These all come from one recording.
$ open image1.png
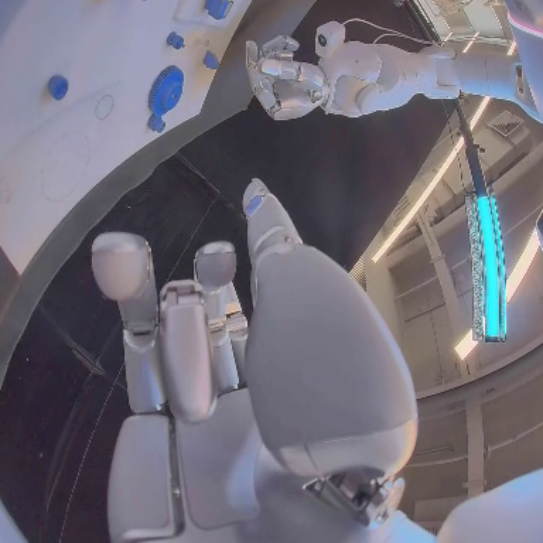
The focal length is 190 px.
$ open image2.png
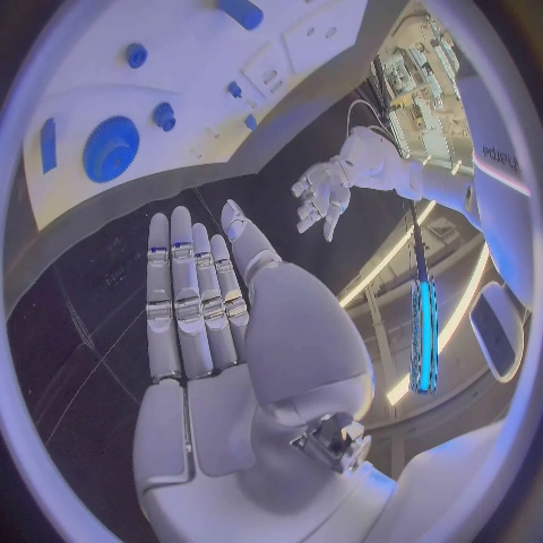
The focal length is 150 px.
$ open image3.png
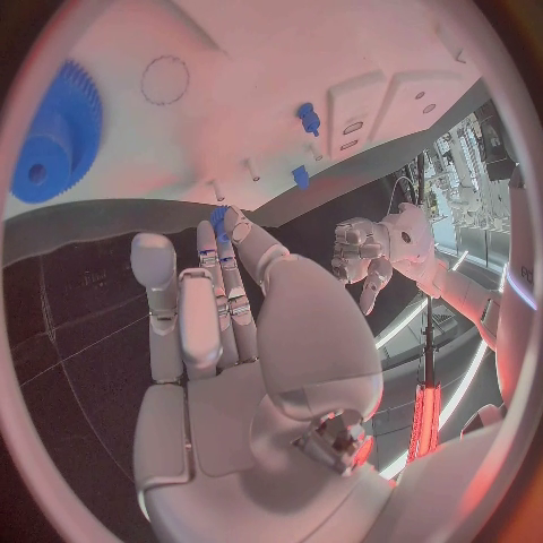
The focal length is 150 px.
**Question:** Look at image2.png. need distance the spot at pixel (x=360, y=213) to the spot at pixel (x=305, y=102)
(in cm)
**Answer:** 101.6cm

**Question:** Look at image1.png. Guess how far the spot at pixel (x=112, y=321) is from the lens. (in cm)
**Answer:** 53.9cm

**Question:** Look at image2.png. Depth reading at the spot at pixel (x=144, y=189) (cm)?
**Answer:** 18.7cm

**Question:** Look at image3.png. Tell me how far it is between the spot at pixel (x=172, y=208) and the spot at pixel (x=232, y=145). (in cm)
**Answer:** 9.6cm

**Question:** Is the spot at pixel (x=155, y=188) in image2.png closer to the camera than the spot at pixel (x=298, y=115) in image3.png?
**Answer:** no

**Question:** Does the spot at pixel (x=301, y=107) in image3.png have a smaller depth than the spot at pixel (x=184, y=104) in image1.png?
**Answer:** yes

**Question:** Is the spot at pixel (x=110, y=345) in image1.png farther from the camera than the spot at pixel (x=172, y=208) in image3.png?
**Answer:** yes

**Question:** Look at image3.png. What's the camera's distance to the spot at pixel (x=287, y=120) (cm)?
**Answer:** 10.2cm

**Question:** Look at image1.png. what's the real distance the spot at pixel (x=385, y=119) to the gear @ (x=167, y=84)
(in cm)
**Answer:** 121.5cm

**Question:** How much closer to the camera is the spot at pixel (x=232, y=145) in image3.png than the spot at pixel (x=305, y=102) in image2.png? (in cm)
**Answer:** 22.0cm

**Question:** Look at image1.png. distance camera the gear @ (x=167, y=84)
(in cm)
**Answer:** 18.0cm

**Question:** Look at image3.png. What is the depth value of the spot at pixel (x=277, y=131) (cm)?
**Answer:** 11.2cm

